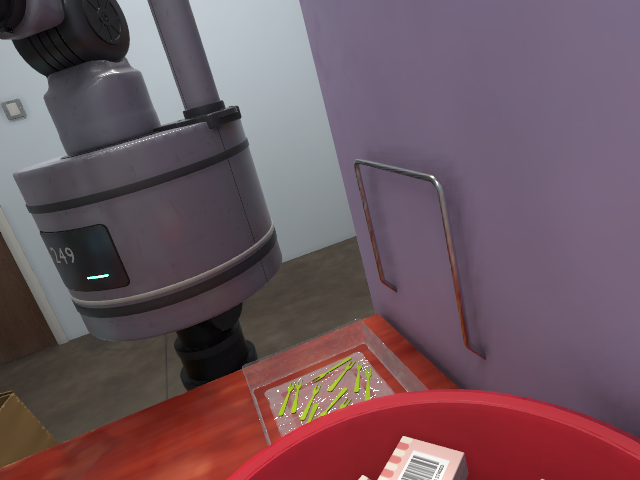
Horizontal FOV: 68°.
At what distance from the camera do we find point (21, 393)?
2232 millimetres

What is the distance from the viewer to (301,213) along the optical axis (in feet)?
9.570

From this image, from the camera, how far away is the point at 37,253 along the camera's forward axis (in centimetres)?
250.8

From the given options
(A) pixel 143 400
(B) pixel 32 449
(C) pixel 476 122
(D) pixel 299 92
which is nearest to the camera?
(C) pixel 476 122

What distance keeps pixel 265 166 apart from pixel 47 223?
2183mm

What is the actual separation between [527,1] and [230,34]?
256.6cm

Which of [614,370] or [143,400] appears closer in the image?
[614,370]

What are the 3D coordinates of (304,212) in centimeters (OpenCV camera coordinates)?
(-9.6, -17.1, 292.1)

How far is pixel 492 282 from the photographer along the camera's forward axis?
14.33 inches

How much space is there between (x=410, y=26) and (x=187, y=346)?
646mm

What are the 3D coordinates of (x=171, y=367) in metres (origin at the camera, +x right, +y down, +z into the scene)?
(-0.664, 0.570, 2.104)

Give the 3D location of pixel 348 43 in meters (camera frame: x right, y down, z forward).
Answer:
(0.028, -0.193, 0.463)

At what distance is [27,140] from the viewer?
2365mm

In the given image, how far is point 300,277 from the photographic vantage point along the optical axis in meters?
2.672

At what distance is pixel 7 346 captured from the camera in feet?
8.460

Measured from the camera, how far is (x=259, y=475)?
0.296 metres

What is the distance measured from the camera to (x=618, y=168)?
22.5cm

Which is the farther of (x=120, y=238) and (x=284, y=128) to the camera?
(x=284, y=128)

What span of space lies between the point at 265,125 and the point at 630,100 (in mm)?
2617

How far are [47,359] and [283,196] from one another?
1.566 metres

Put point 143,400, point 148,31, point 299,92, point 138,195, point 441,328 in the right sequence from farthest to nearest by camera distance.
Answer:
point 299,92 > point 148,31 > point 143,400 > point 138,195 > point 441,328

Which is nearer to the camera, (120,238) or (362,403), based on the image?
(362,403)

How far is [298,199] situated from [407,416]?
2.604m
